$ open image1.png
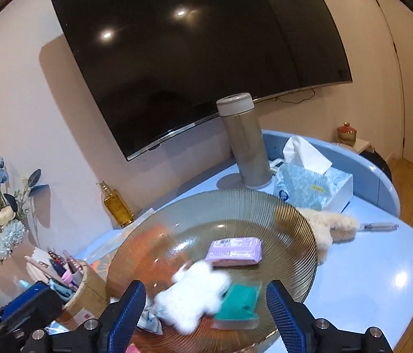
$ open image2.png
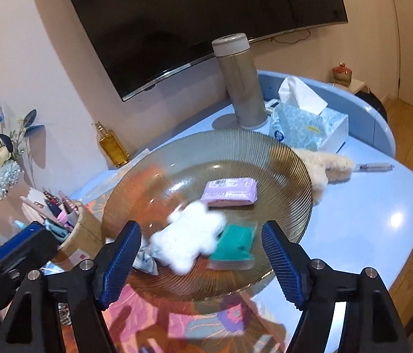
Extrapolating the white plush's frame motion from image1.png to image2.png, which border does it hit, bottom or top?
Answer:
top
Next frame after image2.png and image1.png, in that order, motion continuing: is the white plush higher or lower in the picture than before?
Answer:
lower
